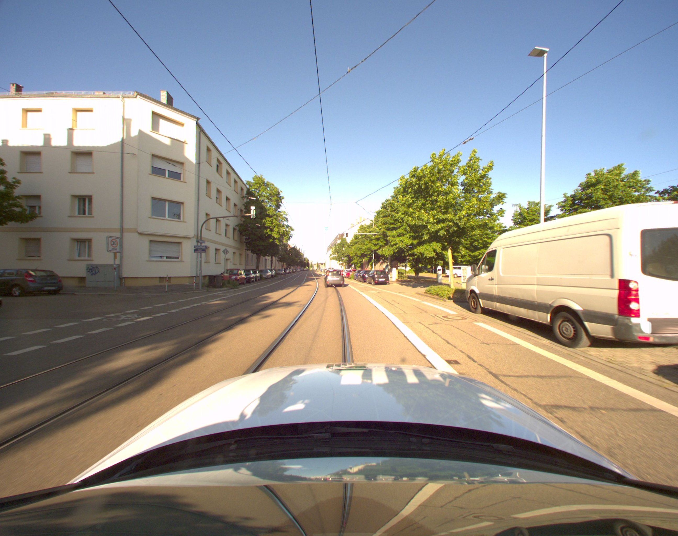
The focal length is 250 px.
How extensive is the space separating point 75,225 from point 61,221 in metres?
1.06

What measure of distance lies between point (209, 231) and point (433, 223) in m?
21.3

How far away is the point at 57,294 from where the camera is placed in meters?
14.8

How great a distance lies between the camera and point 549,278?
5.45 metres

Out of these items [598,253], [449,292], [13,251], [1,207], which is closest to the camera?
[598,253]

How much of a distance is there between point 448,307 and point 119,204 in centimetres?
2299

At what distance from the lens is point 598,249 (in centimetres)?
444

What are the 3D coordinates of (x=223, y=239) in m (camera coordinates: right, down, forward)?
(-13.72, -3.04, 28.99)

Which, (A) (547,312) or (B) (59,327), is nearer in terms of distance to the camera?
(A) (547,312)

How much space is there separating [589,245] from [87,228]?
2707cm

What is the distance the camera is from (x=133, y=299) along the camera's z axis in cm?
1171

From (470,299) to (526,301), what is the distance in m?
2.88

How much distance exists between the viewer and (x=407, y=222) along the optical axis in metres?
13.2

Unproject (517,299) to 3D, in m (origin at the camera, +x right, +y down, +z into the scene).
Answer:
(4.41, 0.82, 6.45)

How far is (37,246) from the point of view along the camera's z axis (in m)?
18.9

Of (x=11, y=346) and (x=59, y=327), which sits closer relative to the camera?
(x=11, y=346)

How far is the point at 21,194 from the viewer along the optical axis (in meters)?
18.6

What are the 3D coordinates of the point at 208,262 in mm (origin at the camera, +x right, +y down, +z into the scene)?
(-13249, -430, 24889)

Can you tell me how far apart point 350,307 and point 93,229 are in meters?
20.8

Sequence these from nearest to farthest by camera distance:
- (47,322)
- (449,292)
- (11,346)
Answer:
(11,346), (47,322), (449,292)

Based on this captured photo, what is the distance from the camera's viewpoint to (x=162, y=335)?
18.6 ft

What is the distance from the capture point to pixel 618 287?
4093 mm

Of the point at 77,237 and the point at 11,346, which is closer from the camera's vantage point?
the point at 11,346
